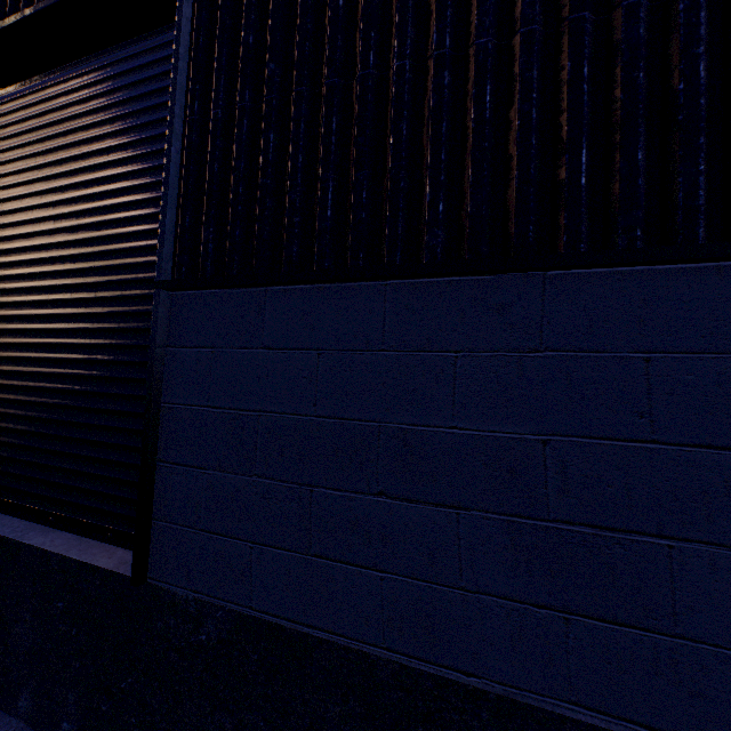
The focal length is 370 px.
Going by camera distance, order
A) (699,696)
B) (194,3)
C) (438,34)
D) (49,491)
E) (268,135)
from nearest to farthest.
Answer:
(699,696), (438,34), (268,135), (194,3), (49,491)

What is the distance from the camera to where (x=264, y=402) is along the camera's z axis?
1696 mm

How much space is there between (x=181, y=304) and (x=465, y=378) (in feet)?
4.89

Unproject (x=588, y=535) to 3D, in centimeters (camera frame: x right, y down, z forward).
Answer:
(75, 57, 122)

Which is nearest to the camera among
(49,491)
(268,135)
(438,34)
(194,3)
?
(438,34)

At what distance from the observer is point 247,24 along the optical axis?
1881mm

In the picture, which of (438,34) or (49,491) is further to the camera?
(49,491)

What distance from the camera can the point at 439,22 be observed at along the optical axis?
152 centimetres

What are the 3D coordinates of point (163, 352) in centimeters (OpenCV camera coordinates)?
(-106, -7, 193)

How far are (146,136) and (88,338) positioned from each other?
4.54 ft

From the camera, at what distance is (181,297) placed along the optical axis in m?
1.92

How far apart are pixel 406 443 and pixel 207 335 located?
3.71ft

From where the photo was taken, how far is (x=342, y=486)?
154cm

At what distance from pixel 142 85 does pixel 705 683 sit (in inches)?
158

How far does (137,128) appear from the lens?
2.42 metres

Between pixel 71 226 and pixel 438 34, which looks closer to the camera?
pixel 438 34

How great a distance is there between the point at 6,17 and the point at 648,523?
16.1ft

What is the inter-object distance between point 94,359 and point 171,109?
1.60m

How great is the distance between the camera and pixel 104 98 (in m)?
2.55

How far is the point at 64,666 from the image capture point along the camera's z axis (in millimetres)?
2033

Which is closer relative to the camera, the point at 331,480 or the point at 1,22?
the point at 331,480

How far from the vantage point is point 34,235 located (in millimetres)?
2729

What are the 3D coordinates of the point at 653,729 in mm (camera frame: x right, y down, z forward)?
(893, 1127, 1132)
